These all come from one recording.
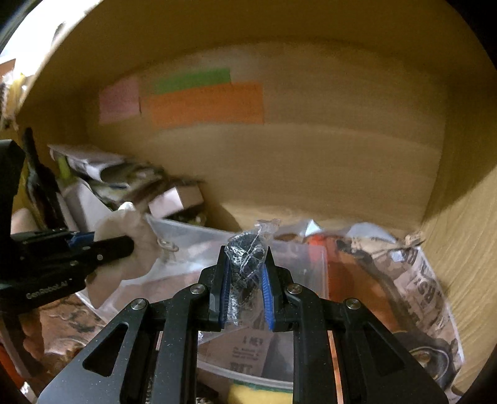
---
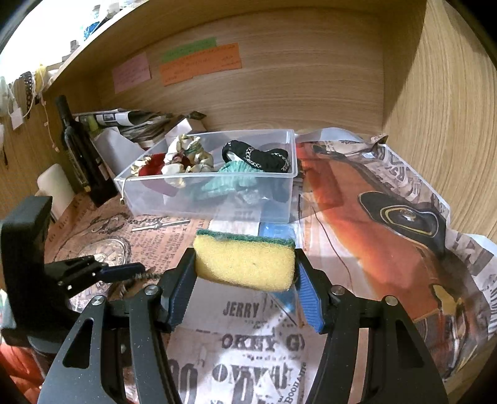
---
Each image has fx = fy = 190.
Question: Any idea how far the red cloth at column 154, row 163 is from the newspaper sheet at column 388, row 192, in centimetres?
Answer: roughly 37.5 cm

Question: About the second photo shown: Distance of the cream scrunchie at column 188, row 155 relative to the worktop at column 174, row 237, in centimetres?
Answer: roughly 12.0 cm

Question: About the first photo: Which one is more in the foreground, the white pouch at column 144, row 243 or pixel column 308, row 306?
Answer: pixel column 308, row 306

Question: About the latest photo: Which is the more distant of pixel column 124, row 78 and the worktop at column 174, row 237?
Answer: pixel column 124, row 78

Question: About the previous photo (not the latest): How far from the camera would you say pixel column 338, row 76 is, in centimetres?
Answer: roughly 19.5 cm

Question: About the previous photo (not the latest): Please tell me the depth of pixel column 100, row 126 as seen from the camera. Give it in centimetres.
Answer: roughly 34.2 cm

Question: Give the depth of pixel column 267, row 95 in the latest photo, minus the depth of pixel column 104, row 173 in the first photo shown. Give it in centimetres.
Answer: 11.6 cm

